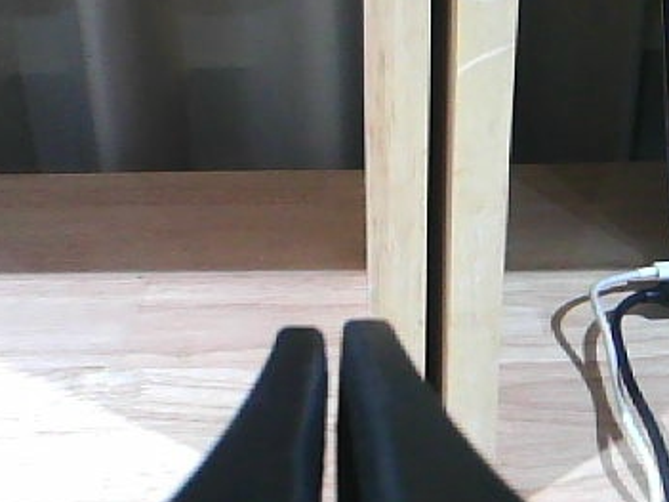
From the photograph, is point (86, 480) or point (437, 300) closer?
point (437, 300)

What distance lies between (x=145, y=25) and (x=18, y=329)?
10.26 inches

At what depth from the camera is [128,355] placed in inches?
16.92

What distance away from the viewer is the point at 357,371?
0.339ft

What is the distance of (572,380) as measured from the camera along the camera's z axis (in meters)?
0.409

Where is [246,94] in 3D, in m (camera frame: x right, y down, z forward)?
(-0.062, -0.109, 0.654)

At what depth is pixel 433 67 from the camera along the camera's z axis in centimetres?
27.0

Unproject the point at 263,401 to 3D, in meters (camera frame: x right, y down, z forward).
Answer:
(-0.007, 0.015, 0.097)

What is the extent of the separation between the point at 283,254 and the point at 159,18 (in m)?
0.221

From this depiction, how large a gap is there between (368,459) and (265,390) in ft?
0.052

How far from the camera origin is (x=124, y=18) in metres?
0.626

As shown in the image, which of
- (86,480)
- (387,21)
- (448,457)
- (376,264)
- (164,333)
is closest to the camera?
(448,457)

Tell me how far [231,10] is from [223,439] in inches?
22.39

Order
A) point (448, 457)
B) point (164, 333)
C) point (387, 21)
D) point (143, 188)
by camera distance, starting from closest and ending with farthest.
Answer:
point (448, 457), point (387, 21), point (164, 333), point (143, 188)

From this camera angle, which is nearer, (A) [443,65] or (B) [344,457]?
(B) [344,457]

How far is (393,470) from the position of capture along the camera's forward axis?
0.085 m

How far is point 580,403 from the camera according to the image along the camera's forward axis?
15.59 inches

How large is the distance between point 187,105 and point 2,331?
0.256 metres

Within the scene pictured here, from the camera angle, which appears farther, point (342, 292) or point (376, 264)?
point (342, 292)

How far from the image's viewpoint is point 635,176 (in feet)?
1.908

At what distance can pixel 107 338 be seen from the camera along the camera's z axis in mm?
442

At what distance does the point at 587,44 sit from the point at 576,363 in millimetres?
283

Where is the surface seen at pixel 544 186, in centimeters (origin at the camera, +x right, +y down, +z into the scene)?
(12.8, -3.9, 57.4)
